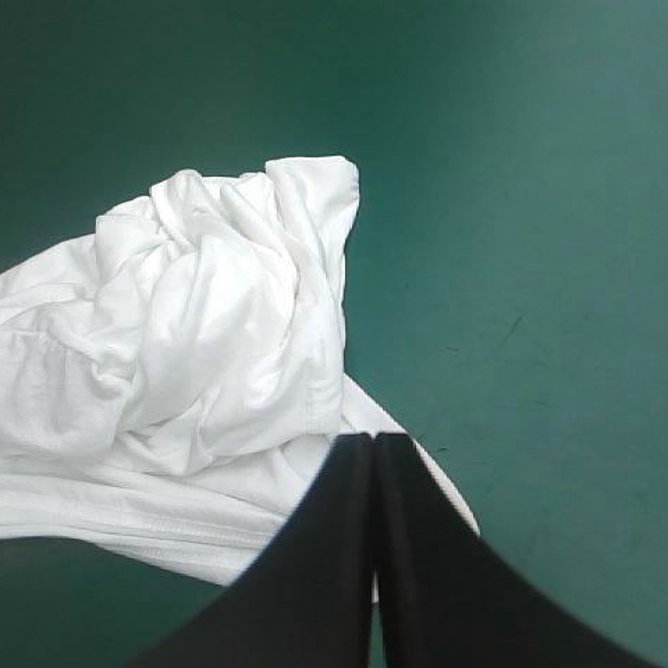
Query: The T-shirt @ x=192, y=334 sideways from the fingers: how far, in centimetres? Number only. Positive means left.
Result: +8.5
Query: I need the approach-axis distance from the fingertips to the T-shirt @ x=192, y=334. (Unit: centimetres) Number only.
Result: 21.1
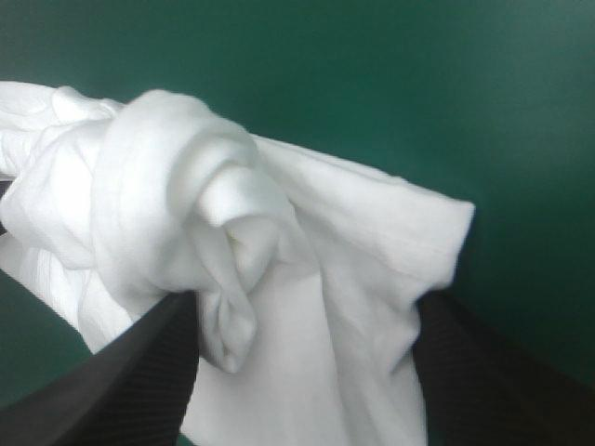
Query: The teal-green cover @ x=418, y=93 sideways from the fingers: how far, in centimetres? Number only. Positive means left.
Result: -2.7
